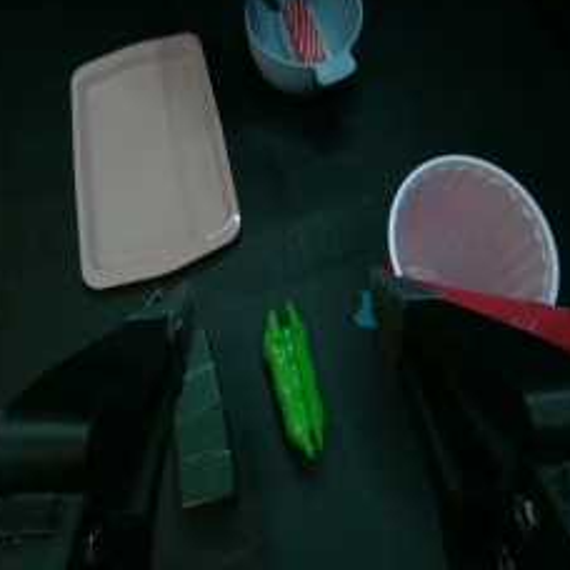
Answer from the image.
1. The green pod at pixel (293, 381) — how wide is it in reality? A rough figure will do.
approx. 3 centimeters
